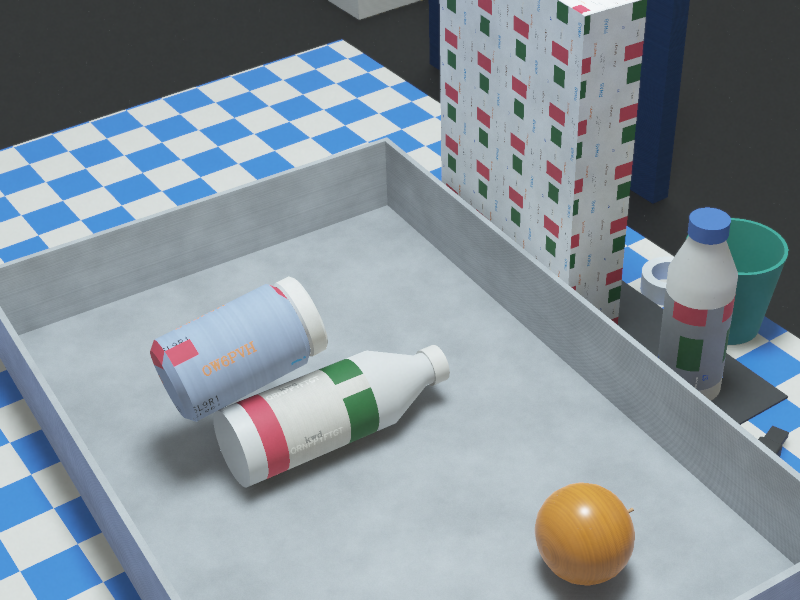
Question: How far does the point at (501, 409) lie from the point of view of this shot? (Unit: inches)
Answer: It's about 41.6 inches away.

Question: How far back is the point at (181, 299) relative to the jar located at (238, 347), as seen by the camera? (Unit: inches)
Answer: 9.0 inches farther.

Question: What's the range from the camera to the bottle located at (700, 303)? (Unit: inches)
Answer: That's 39.2 inches.

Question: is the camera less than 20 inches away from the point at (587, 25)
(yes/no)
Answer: no

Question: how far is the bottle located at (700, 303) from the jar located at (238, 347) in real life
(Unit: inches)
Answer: ~13.6 inches

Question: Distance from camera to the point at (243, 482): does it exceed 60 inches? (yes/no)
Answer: no

